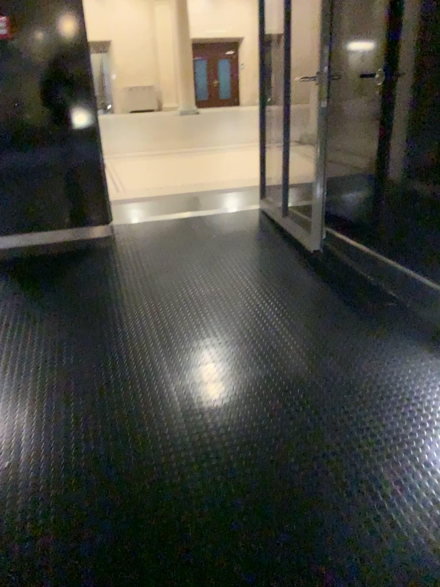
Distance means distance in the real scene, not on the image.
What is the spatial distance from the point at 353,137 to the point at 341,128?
0.31 ft

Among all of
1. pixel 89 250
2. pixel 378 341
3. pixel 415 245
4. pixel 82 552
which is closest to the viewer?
pixel 82 552

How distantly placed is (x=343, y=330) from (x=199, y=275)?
103cm

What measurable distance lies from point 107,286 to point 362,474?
1.85m

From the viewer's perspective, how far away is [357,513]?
151cm

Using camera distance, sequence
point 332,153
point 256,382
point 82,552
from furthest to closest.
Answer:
point 332,153 → point 256,382 → point 82,552

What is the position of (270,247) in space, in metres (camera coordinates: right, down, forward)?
(0.37, -0.29, 3.55)

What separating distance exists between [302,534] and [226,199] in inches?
138

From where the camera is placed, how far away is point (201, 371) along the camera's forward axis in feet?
7.25

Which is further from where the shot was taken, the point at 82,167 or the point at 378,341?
the point at 82,167

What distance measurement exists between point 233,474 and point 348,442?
0.44 metres

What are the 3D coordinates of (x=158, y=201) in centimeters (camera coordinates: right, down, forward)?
(-57, -80, 458)

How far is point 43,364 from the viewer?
2.26 metres

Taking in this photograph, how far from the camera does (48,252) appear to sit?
11.3 feet

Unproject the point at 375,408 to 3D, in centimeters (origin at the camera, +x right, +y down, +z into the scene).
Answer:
(62, 48, 194)

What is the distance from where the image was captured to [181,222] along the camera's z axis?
14.3 feet

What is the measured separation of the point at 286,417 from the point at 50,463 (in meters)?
0.89

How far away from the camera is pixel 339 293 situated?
2.85 metres

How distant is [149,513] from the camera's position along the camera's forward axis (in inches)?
59.6

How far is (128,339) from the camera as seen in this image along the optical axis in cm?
246

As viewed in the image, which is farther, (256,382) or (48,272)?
(48,272)

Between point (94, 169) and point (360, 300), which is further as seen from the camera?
point (94, 169)

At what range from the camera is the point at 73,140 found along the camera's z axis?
137 inches
